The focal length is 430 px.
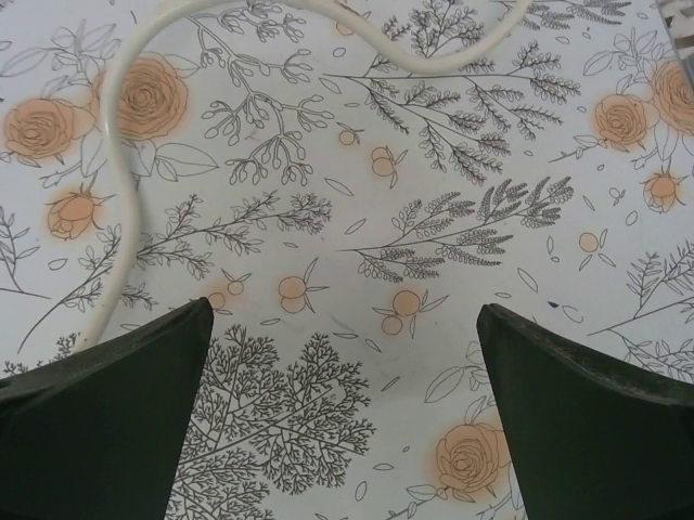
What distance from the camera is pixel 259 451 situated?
0.16 metres

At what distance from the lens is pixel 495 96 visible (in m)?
0.20

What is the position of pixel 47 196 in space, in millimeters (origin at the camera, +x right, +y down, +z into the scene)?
(-121, -25, 170)

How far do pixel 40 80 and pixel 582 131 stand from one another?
0.24 metres

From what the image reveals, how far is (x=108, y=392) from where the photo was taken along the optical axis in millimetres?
87

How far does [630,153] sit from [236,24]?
0.19 m

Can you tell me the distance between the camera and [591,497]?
0.265 feet

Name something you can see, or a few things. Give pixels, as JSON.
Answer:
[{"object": "white cable", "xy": [120, 195]}]

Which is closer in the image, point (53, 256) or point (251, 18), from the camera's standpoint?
point (53, 256)

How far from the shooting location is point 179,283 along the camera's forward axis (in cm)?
17.0

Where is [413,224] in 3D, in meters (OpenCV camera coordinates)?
(0.028, -0.015, 0.185)

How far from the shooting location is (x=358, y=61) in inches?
7.67

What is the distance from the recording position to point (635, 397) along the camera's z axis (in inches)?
2.74

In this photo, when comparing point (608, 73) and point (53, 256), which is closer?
point (53, 256)

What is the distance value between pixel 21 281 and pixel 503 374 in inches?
7.04

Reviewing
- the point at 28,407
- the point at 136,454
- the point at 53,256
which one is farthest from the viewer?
the point at 53,256

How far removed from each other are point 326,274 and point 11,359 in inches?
4.85

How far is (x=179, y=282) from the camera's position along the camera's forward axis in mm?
170
